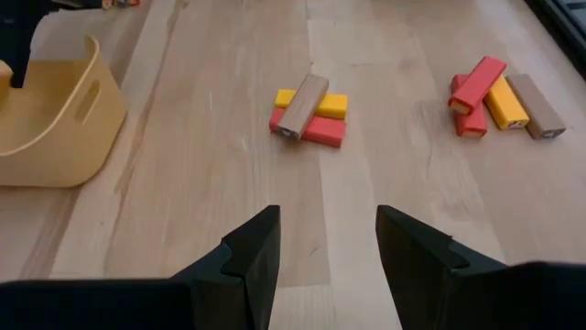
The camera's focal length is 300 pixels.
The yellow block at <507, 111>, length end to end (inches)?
Roughly 1.9 inches at its longest.
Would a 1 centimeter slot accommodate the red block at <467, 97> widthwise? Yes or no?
no
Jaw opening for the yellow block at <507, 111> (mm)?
29 millimeters
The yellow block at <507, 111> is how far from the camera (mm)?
Approximately 290 millimeters.
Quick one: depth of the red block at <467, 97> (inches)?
11.2 inches, roughly.
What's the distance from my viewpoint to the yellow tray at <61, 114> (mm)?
Around 231 millimeters.
